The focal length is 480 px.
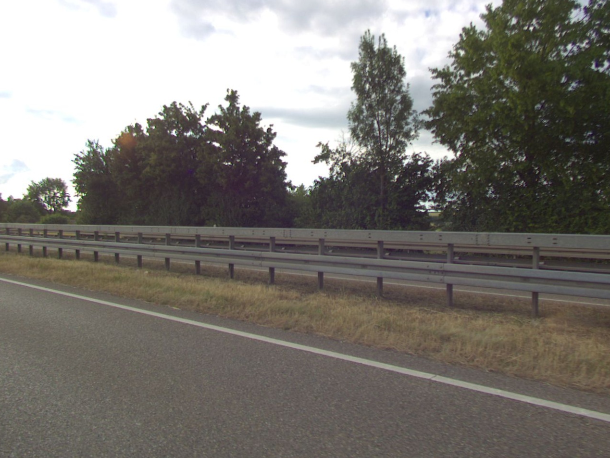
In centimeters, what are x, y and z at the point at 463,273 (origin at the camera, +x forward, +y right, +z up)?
(755, 243, -66)

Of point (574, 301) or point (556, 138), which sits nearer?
point (574, 301)

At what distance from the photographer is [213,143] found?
111ft

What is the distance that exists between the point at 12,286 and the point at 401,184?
52.5 ft

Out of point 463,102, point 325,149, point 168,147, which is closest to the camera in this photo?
point 463,102

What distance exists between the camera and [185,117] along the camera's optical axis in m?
31.9

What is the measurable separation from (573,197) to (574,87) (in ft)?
12.5

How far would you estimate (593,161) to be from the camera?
18.1 meters

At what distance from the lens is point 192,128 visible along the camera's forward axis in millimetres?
32276

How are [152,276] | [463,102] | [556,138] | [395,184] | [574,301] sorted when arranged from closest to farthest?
[574,301]
[152,276]
[556,138]
[463,102]
[395,184]

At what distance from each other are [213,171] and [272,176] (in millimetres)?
4832

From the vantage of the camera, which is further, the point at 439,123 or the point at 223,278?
the point at 439,123

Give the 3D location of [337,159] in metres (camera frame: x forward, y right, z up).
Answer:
(24.12, 1.60, 3.40)

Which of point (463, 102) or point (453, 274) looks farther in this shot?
point (463, 102)

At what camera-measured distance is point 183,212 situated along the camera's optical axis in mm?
32308

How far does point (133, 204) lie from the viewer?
3611cm

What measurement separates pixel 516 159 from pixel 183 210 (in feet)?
69.5

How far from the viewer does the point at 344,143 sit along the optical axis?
23425mm

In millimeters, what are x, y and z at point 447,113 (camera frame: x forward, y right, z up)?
(19326, 5698, 4505)

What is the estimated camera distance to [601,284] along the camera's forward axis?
6430mm

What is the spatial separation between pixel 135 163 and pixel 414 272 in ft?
106

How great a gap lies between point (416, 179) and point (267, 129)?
1005cm

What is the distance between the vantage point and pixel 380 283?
9.95 metres
